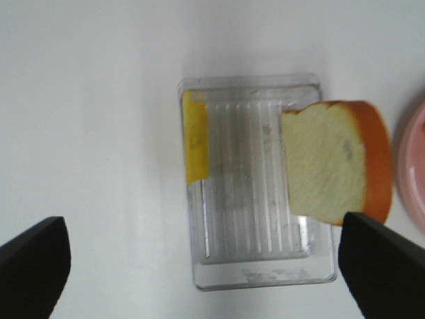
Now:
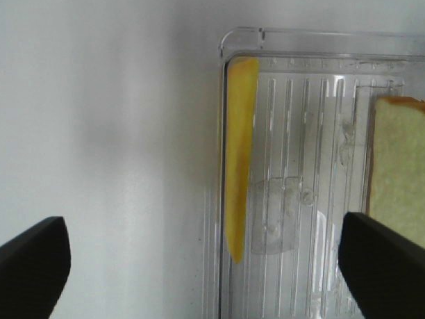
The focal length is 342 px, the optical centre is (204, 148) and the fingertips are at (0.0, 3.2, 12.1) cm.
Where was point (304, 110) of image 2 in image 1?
[238, 122]
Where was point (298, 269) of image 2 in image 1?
[247, 220]
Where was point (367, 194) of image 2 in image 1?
[285, 169]
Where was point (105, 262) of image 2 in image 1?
[125, 219]
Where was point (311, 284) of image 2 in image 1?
[256, 230]
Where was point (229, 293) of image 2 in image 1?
[205, 238]
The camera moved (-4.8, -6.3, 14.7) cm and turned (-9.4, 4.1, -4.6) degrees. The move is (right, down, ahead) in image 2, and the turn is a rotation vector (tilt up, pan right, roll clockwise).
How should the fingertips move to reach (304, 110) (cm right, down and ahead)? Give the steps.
Match in image 1: (238, 122)
Lens distortion: small
With the camera's turn undone = (238, 122) rotated by (9.4, -4.1, 4.6) degrees = (218, 67)
Shift in x = 218 − 304 = -86 px
Pixels from centre = 218 − 204 = 14 px
Depth = (focal length × move right − pixels from centre × move ahead) ÷ shift = (342 × (-4.8) − 14 × 14.7) ÷ (-86) = (-1641.6 − 205.8) ÷ (-86) = -1847.4 ÷ (-86) = 21.5 cm
Right of the camera = (x − centre x) × depth ÷ focal length = (304 − 204) × 21.5 ÷ 342 = 6.3 cm
Down from the camera = (y − centre y) × depth ÷ focal length = (110 − 148) × 21.5 ÷ 342 = -2.4 cm
From the fingertips = (right, down, depth) − fingertips = (6.3, -2.4, 21.5) − (0.0, 3.2, 12.1) = (6.3, -5.6, 9.4) cm
Would closing now pinch that exact spot? no
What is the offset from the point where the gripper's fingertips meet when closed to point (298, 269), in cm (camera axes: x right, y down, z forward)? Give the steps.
Match in image 1: (247, 220)
Lens distortion: small
With the camera's turn undone = (247, 220) rotated by (9.4, -4.1, 4.6) degrees = (218, 165)
Shift in y = 165 − 269 = -104 px
Pixels from centre = 165 − 148 = 17 px
Depth = (focal length × move down − pixels from centre × move ahead) ÷ shift = (342 × (-6.3) − 17 × 14.7) ÷ (-104) = (-2154.6 − 249.9) ÷ (-104) = -2404.5 ÷ (-104) = 23.1 cm
Right of the camera ≈ 6.2 cm
Down from the camera ≈ 8.1 cm
From the fingertips = (right, down, depth) − fingertips = (6.2, 8.1, 23.1) − (0.0, 3.2, 12.1) = (6.2, 4.9, 11.0) cm
Would closing now pinch that exact spot? no
